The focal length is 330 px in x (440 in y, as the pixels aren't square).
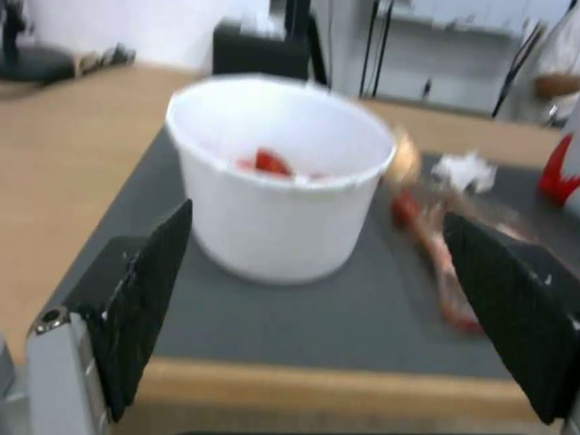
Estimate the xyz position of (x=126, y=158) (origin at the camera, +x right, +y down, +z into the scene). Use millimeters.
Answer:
(-223, -60, 443)

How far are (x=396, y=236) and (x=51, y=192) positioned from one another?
39.9 cm

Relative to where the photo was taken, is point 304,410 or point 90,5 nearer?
point 304,410

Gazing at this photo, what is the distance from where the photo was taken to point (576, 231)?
467mm

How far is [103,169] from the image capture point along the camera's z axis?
1.364 ft

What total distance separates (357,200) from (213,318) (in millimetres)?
142

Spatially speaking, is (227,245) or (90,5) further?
(90,5)

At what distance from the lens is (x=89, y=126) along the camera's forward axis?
495 millimetres

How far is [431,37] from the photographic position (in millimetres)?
2965

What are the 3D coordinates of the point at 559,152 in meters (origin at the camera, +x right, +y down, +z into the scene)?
(0.436, -0.079, 0.522)

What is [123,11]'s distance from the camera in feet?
2.431

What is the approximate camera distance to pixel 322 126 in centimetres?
42.0

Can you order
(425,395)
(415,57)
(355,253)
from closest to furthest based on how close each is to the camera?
1. (425,395)
2. (355,253)
3. (415,57)

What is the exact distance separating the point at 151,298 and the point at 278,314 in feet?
0.644

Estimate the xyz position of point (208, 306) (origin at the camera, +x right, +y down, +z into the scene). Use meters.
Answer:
(-0.070, 0.057, 0.280)

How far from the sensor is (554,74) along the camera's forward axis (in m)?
1.789

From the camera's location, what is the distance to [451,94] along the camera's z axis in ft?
10.466

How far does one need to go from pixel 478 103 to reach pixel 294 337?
3630mm

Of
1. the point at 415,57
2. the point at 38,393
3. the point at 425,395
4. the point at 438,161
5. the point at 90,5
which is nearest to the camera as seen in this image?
the point at 38,393

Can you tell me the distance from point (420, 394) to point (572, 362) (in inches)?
8.03

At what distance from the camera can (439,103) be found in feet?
10.505

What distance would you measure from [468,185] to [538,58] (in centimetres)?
193.8

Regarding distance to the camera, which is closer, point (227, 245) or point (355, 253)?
point (227, 245)
